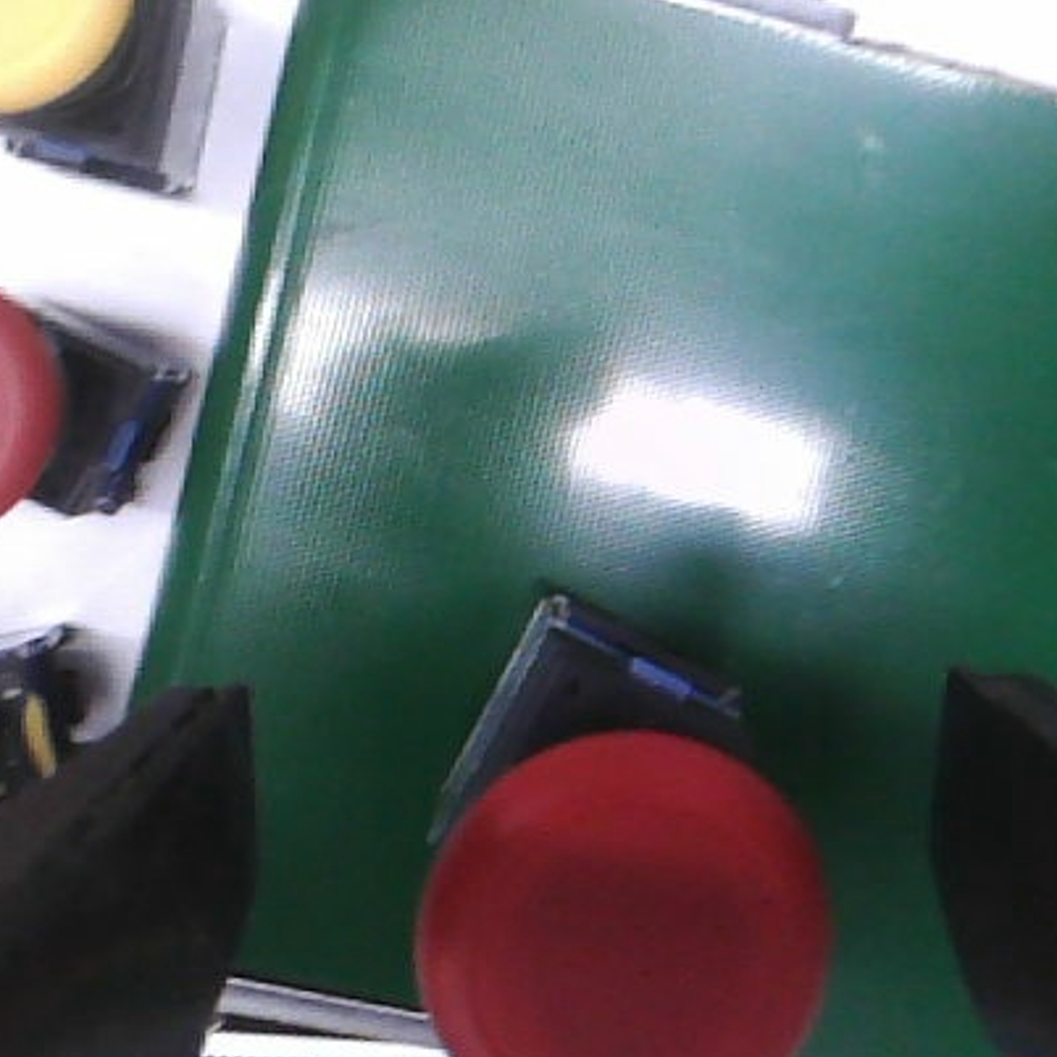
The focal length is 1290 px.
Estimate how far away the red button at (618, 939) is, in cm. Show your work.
Actual span ≈ 3.9 cm
Edge pixels: (419, 939), (829, 939)
Span in the image = 829 − 419 = 410 px
Depth = focal length × actual span ÷ span in the image = 1290 × 3.9 ÷ 410 = 12.3 cm
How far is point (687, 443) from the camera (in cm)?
19.1
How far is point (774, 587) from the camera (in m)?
0.193
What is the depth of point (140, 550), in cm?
25.2
